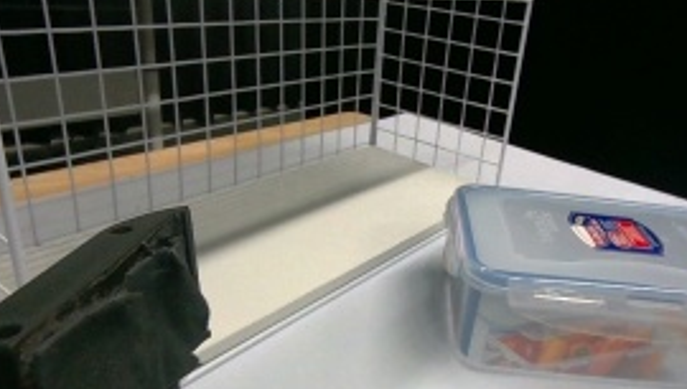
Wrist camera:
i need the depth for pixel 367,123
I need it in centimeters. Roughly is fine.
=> I'd say 74 centimeters.
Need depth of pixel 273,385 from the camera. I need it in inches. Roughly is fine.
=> Pixel 273,385 sits about 11 inches away.
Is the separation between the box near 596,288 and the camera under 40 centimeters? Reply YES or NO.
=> YES
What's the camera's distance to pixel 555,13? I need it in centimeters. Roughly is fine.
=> It's about 82 centimeters away.
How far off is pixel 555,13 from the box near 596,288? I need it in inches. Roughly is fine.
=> Around 27 inches, point to point.
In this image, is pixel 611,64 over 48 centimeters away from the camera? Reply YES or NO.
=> YES
